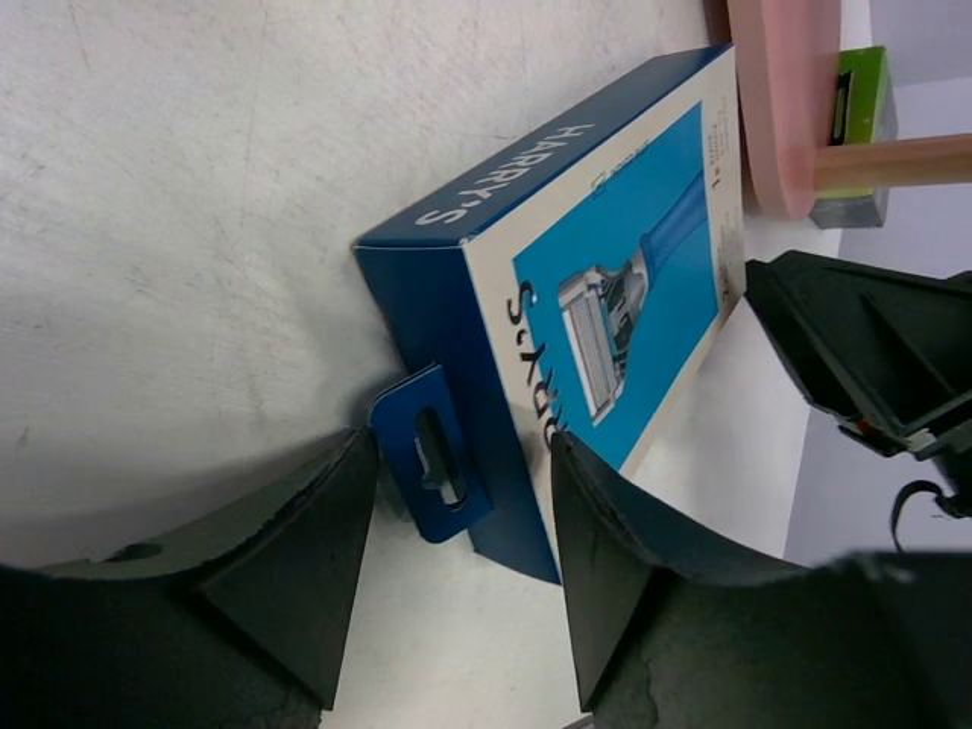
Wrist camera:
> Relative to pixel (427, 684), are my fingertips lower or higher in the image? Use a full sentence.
In the image, the fingertips appear higher than pixel (427, 684).
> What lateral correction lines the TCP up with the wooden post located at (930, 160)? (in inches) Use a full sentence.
Measured left/right from the fingertips, the wooden post located at (930, 160) sits 11.1 inches to the right.
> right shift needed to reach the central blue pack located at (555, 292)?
Yes.
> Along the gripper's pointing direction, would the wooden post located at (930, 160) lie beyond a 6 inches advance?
Yes.
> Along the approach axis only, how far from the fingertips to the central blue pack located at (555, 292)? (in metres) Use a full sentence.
The remaining forward travel before the fingers are even with the central blue pack located at (555, 292) is 0.031 metres.
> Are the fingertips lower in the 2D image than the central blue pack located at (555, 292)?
Yes.
